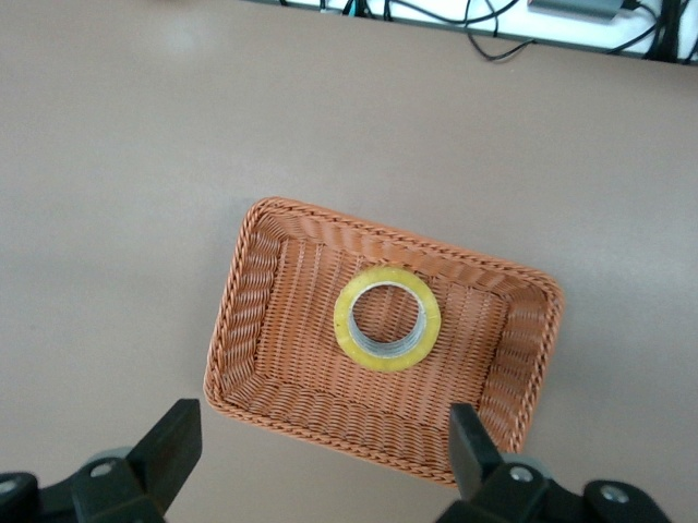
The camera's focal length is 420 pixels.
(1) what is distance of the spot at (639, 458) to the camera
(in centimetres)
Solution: 49.1 centimetres
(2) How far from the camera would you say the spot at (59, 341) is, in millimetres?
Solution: 531 millimetres
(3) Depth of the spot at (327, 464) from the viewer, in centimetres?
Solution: 51.6 centimetres
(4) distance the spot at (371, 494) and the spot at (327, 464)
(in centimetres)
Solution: 6.4 centimetres
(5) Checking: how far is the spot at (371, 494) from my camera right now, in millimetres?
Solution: 514 millimetres
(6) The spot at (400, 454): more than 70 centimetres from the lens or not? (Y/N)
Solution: N
